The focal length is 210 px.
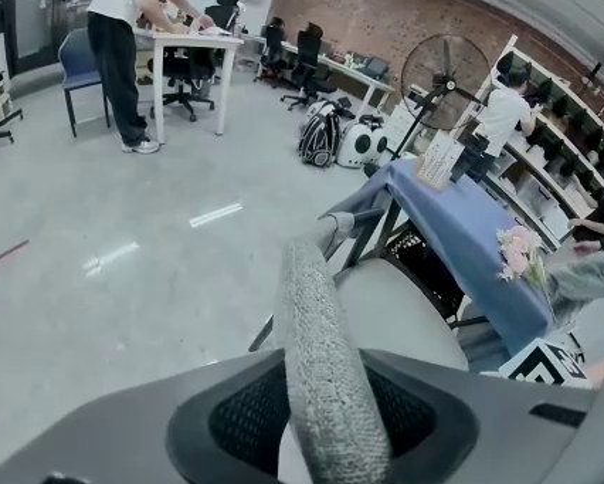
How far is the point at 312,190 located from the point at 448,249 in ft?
3.74

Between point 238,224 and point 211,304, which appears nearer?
point 211,304

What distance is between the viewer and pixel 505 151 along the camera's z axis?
1543 millimetres

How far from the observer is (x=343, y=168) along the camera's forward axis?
1.88 meters

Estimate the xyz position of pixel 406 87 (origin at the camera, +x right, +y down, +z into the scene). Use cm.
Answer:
(145.7, -224.2, 246.0)

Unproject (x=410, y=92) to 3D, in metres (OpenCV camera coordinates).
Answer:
(1.336, -1.900, 2.174)

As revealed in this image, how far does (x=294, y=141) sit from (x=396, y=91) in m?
2.01

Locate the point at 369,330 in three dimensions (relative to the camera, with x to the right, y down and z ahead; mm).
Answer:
(145, 193, 431)

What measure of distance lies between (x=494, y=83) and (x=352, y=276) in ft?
8.67

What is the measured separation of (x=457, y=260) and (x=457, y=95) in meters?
3.05

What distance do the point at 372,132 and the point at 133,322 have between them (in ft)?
7.11

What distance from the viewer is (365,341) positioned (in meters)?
0.41

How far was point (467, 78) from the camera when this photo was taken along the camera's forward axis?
189.6cm

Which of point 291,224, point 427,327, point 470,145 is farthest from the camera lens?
point 291,224

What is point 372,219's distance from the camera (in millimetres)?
397

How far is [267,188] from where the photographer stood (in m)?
1.36

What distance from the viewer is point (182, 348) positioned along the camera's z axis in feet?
2.17

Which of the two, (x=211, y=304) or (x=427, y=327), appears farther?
(x=211, y=304)

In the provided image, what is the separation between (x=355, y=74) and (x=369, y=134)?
1.45 m

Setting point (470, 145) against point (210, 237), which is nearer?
point (470, 145)

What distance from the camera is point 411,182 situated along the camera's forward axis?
48.0cm

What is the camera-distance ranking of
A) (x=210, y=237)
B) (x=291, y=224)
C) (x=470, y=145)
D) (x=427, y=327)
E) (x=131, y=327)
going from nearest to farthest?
(x=427, y=327)
(x=470, y=145)
(x=131, y=327)
(x=210, y=237)
(x=291, y=224)

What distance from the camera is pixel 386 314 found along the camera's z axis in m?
0.47
